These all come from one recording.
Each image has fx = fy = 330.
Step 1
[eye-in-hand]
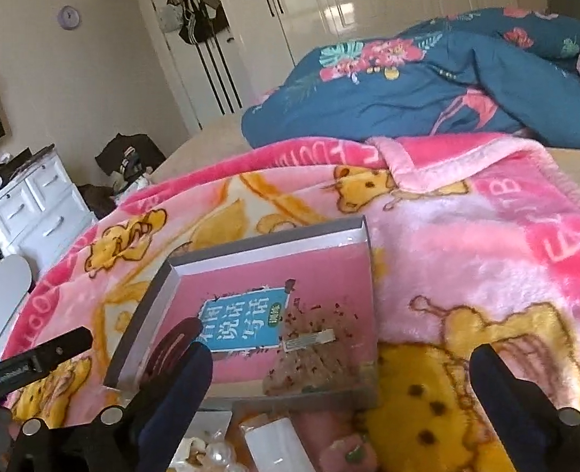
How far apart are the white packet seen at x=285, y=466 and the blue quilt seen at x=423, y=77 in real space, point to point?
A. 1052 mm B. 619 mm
B

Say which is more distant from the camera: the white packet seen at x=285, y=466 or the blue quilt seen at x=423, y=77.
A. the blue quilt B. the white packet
A

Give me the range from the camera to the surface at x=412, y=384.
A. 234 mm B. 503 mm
A

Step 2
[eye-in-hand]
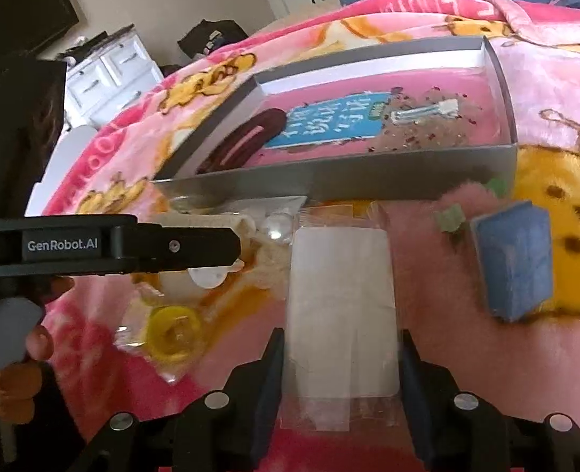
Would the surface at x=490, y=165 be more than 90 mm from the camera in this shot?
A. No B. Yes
B

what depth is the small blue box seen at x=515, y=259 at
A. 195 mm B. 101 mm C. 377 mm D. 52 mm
B

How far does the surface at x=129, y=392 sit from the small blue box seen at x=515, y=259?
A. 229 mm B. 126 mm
A

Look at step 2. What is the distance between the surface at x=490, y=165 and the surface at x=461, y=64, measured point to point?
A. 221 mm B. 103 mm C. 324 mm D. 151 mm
A

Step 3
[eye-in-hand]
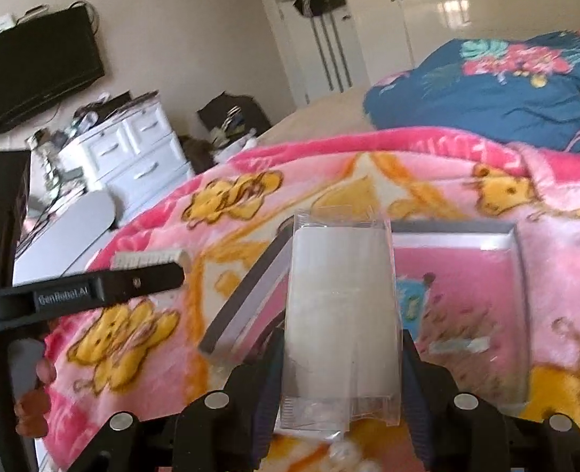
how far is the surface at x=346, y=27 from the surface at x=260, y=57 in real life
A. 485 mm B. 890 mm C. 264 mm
B

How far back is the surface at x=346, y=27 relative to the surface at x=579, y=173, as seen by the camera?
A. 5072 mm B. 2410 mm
B

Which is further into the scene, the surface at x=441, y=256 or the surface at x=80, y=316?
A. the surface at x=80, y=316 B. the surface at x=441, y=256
A

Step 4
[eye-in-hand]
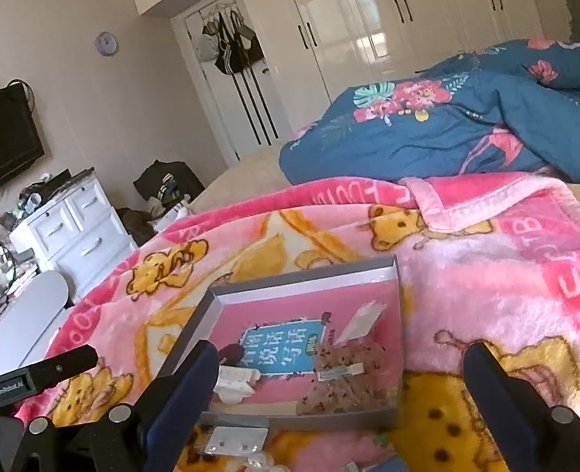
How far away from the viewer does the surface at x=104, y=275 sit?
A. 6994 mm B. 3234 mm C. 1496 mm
C

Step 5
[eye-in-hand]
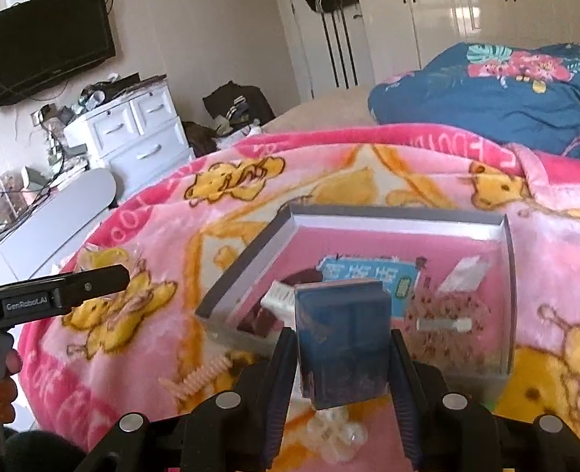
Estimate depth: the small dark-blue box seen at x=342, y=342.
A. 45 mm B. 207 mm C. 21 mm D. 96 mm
D

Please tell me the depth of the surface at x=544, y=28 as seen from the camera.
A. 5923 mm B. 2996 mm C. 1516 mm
C

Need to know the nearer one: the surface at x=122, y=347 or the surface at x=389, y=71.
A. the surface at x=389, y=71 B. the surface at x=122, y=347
B

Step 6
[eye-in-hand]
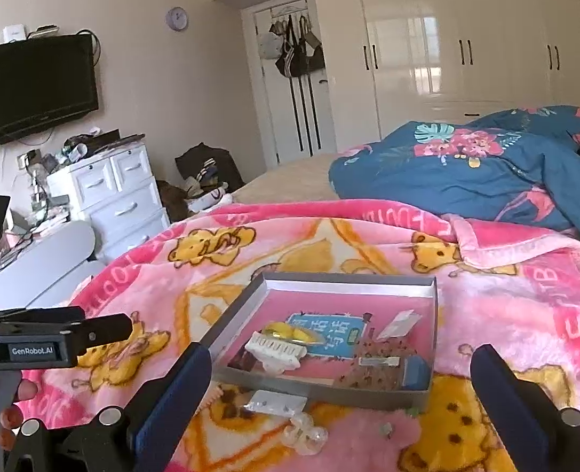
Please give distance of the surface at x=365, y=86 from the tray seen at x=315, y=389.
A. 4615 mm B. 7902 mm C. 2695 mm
C

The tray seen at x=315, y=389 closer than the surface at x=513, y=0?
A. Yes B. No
A

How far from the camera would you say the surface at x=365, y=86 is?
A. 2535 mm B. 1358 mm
A

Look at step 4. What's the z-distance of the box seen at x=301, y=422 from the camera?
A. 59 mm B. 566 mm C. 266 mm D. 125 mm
C

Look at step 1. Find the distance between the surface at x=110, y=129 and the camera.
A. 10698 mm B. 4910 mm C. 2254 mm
C

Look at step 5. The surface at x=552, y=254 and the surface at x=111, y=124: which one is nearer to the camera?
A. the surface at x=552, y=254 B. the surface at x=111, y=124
A

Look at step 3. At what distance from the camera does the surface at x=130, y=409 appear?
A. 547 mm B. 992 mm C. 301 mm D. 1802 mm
C

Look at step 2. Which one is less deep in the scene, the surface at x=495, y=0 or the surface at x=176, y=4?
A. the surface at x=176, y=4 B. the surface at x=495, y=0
B

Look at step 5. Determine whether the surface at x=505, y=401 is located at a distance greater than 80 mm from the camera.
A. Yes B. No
A

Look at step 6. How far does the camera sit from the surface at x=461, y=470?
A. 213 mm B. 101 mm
A

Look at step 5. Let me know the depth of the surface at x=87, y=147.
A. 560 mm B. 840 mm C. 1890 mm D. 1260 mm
D

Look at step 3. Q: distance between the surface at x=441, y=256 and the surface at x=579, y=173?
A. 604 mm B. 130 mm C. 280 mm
C

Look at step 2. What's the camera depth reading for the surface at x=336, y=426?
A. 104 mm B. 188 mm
A

